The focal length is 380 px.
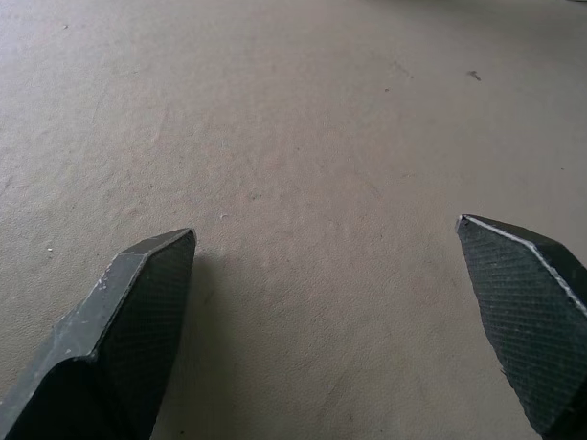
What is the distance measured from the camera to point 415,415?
86 millimetres

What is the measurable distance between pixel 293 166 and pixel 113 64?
0.089 meters

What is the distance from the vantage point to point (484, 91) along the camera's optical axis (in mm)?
176

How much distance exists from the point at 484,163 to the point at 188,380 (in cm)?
12.6

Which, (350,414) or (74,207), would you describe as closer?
(350,414)

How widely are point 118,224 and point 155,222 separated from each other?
0.010 meters

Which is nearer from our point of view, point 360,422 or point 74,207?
point 360,422

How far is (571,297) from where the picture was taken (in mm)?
60

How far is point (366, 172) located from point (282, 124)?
37 millimetres

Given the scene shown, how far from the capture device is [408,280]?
10.7 centimetres

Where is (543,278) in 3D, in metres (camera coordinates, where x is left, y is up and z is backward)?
(-0.045, -0.011, -0.067)

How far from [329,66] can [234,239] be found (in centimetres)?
10.4

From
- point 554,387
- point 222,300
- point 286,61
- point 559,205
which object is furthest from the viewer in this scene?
point 286,61

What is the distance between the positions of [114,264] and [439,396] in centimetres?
7.7

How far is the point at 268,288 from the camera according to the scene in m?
0.102

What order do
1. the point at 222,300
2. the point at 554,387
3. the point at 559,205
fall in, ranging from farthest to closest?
the point at 559,205
the point at 222,300
the point at 554,387

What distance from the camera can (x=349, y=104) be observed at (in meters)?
0.156

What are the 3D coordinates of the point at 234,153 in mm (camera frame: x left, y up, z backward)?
(20, 23, -130)

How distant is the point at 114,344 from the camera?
0.060m

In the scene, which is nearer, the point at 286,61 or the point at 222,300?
the point at 222,300

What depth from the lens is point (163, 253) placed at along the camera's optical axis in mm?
78

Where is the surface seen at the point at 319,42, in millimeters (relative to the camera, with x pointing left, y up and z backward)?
(-13, 87, -185)

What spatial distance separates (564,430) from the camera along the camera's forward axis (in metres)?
0.063
